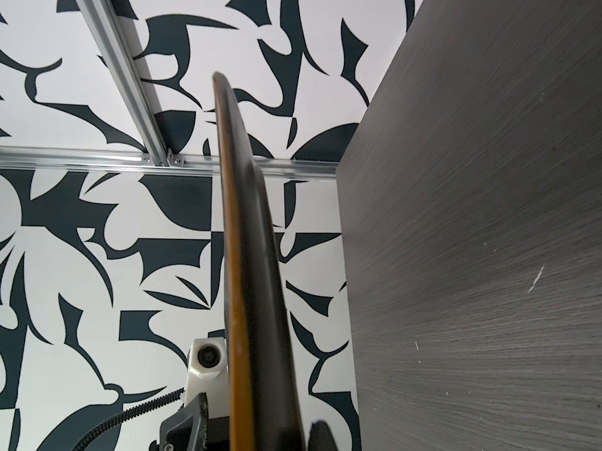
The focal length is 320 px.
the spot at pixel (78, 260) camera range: 0.646 m
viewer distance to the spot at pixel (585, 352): 0.205 m
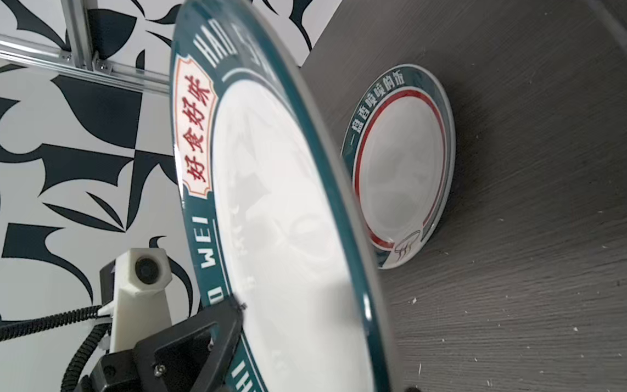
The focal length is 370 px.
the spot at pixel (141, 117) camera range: 0.786 m
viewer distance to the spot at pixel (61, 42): 0.710 m
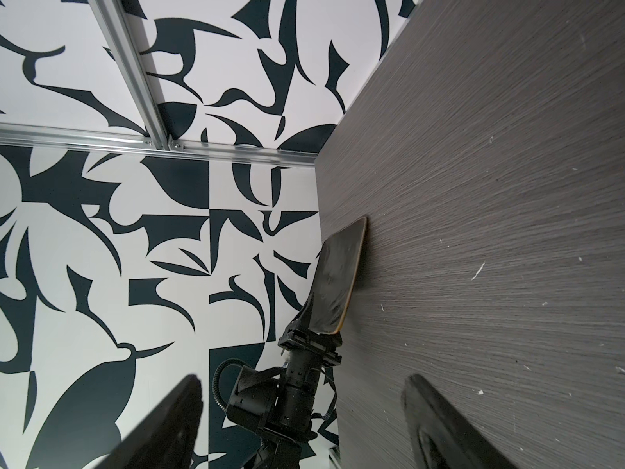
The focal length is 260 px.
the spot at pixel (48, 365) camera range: 0.510 m
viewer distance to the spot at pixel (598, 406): 0.192 m
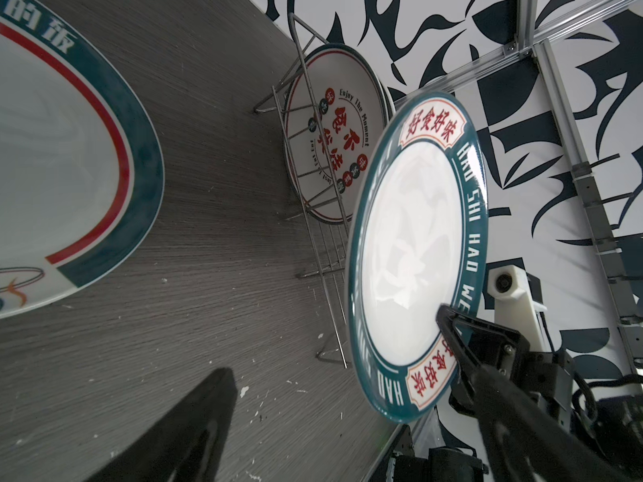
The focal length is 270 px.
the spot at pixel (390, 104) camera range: 0.268 m
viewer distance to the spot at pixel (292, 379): 0.347 m
